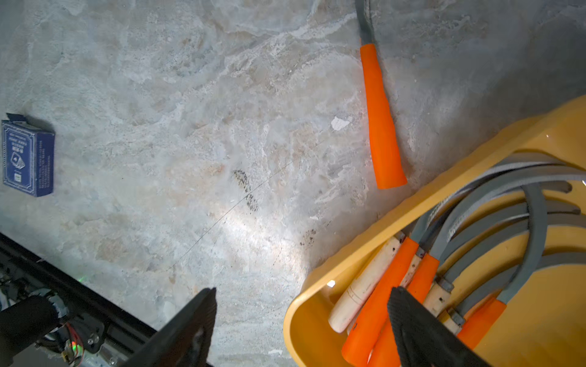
A tight bounding box around the orange handle at (x=385, y=153) must grow to also include the orange-handled sickle at (x=477, y=326). Which side edge has to be pushed outward, the left or right one?
(1) left
(2) right
Answer:
(2) right
Poking the orange handle at (x=385, y=153) so it drifts away from the orange-handled sickle at (x=477, y=326): left or right side, as the camera sees it?
(1) right
(2) left
Answer:
(1) right
